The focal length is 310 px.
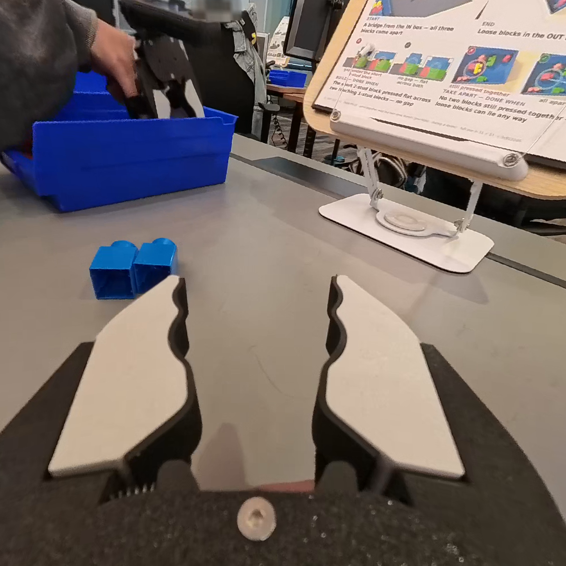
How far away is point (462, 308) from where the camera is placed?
0.34 metres

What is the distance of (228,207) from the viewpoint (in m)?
0.46

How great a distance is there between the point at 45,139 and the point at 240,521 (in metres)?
0.41

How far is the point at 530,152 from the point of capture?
1.022ft

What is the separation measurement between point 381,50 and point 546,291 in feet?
1.13

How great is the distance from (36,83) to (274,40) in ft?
12.01

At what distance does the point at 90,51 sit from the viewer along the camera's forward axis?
0.40 metres

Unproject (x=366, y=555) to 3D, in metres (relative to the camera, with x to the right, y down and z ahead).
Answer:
(0.012, 0.040, 0.044)

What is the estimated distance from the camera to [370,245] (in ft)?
1.41

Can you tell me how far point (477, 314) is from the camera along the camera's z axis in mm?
331

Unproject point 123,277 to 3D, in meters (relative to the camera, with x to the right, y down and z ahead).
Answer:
(-0.149, -0.004, 0.281)

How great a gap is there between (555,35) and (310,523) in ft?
1.46

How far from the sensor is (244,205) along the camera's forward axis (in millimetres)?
481

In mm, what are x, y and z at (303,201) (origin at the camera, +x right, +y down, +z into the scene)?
(31, -131, 533)

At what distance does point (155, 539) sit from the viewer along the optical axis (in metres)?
0.04

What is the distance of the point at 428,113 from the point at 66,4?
0.43 meters

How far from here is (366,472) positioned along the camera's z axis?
0.07 m
